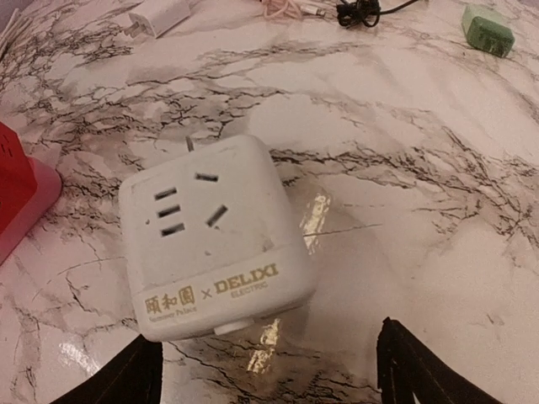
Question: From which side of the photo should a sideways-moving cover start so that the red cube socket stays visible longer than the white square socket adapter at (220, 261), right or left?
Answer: Right.

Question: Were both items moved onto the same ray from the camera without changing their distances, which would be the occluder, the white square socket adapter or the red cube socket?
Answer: The white square socket adapter.

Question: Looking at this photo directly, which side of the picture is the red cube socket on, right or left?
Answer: Left.

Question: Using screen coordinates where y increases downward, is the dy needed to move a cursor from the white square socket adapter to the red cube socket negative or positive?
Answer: Negative.

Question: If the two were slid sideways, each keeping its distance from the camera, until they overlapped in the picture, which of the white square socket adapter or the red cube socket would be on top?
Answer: The white square socket adapter.

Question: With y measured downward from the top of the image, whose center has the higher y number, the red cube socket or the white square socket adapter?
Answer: The white square socket adapter.

